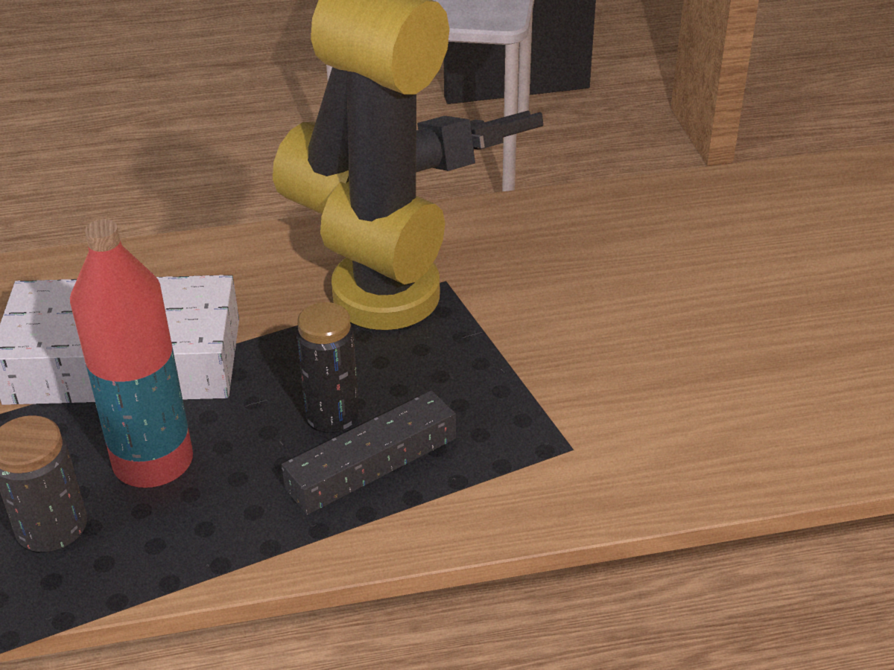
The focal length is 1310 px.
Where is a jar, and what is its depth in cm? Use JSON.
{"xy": [39, 485], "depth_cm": 127.3}
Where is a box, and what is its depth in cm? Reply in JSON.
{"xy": [369, 452], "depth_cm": 138.8}
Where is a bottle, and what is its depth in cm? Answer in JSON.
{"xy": [130, 362], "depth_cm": 129.1}
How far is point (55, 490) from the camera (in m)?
1.289
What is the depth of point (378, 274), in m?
1.573
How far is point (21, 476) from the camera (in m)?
1.263
